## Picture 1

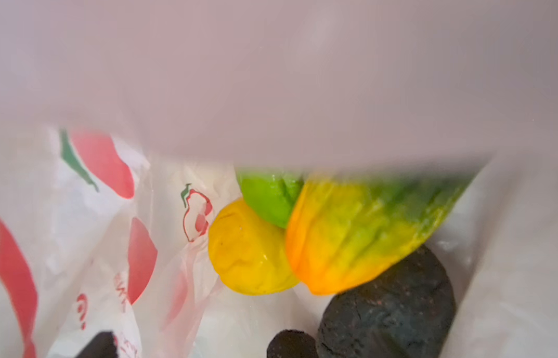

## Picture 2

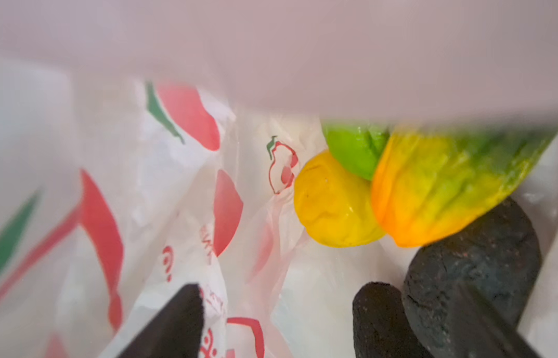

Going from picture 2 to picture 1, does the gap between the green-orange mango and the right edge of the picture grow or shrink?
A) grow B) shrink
A
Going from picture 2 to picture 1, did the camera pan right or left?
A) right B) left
A
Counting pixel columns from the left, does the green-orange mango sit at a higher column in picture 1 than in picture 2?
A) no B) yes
A
